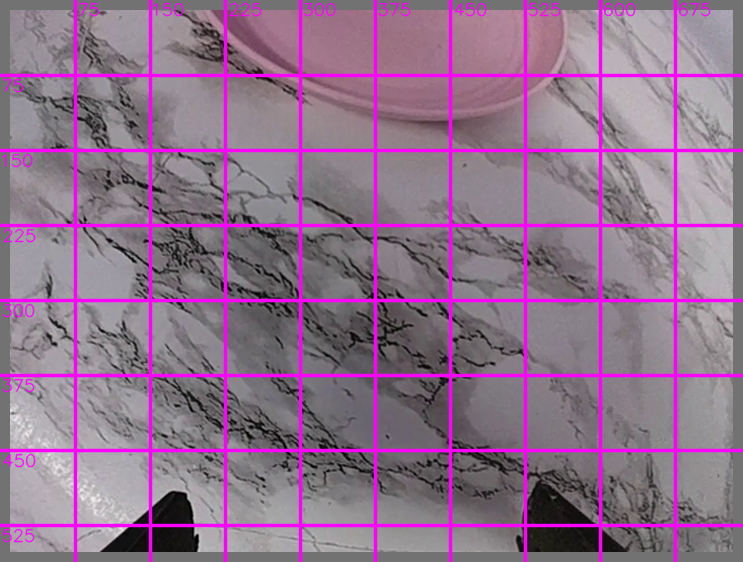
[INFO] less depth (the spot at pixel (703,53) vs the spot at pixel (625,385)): spot at pixel (625,385)
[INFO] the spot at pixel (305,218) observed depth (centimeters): 18
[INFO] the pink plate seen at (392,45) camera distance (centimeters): 20
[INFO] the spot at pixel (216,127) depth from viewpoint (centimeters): 18
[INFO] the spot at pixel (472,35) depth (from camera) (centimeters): 21
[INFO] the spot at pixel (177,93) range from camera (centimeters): 17
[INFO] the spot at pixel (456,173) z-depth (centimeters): 20
